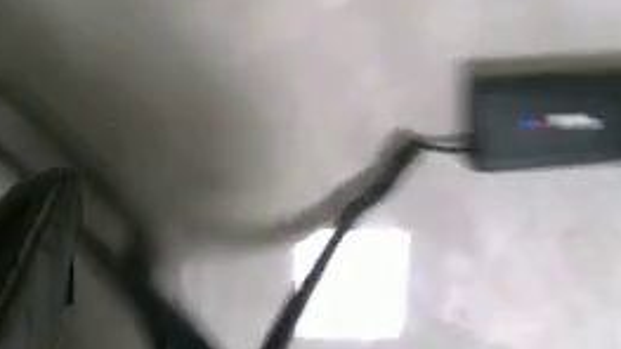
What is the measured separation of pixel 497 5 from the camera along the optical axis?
2.620 feet

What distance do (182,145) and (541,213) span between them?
38.1 cm

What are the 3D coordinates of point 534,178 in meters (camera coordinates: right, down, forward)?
(0.237, 0.004, 0.816)

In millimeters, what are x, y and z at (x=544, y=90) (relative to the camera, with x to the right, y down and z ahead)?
(237, -85, 788)

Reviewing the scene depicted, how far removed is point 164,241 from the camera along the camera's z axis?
31.28 inches

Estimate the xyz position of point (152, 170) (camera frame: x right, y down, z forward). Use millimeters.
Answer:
(-160, -3, 785)

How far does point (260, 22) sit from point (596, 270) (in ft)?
1.436

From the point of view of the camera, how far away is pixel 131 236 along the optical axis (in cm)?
78.5

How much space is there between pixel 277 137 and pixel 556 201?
0.301 m

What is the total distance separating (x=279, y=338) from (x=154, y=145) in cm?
23.9

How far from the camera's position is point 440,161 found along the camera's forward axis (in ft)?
2.621

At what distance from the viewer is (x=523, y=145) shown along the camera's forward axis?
0.787 metres

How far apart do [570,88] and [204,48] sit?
0.371 meters

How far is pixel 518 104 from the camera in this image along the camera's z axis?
0.784 meters

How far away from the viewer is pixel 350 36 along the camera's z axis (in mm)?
784

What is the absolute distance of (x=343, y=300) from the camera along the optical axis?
2.653 feet

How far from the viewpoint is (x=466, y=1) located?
2.605ft

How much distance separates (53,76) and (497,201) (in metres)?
0.464
